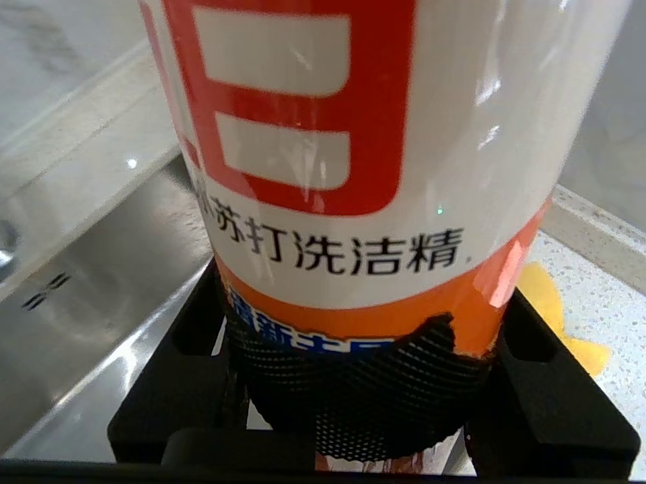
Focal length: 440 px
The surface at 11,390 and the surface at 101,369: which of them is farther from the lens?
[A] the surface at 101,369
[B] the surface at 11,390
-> A
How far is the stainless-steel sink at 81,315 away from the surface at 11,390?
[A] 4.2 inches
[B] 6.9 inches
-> A
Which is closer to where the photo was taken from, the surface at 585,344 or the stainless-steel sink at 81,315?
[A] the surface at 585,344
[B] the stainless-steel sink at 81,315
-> A
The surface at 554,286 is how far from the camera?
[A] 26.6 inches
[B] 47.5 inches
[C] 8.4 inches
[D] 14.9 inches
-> D
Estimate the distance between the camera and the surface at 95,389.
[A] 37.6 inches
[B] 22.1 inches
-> B
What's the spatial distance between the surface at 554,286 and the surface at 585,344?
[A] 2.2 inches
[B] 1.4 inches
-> A
